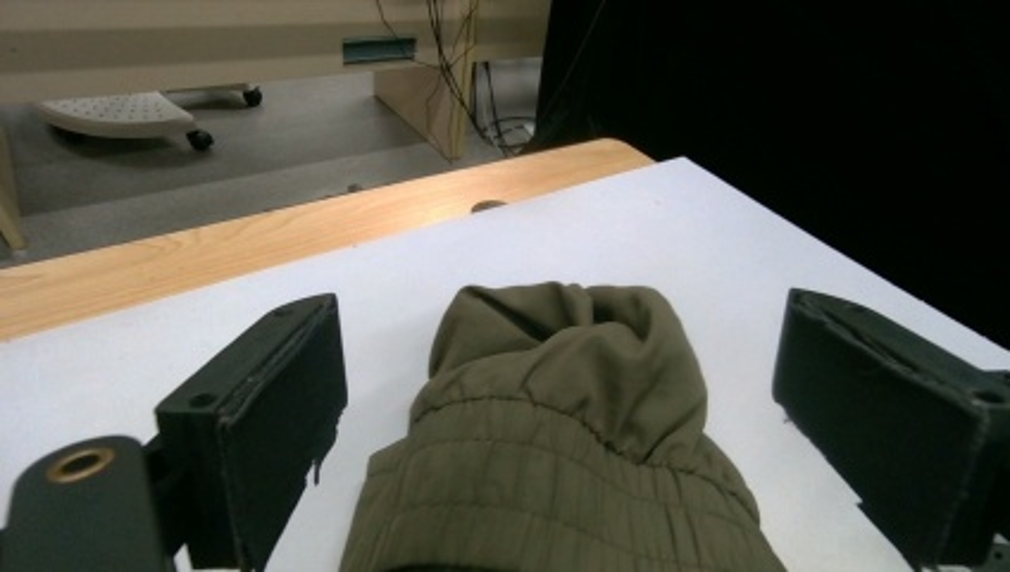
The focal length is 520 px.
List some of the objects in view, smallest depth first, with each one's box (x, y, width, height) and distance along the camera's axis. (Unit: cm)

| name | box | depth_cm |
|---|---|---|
| olive green cloth garment | [341, 284, 443, 288] | 15.8 |
| wooden desk | [0, 141, 650, 200] | 33.5 |
| wooden desk | [0, 0, 550, 250] | 103.0 |
| beige office chair base | [36, 93, 176, 57] | 146.7 |

